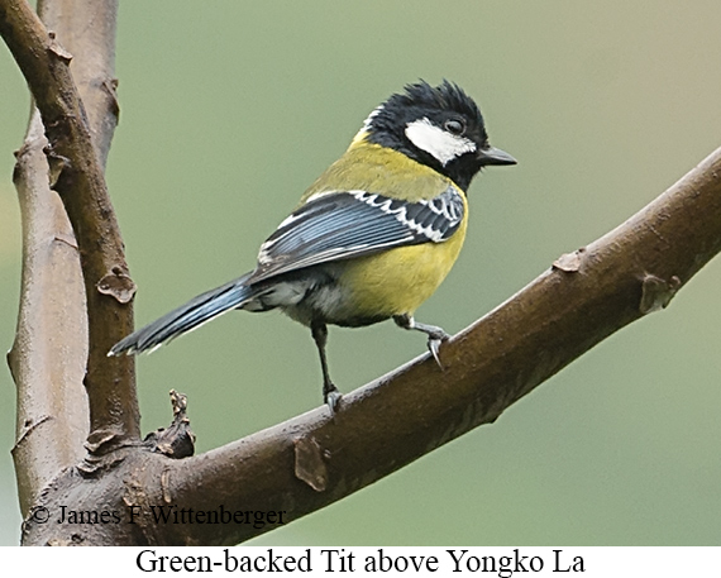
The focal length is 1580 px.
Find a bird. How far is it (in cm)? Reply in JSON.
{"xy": [362, 228], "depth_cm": 45.9}
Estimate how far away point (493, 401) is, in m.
0.352
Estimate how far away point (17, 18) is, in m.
0.345
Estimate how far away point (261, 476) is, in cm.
36.2
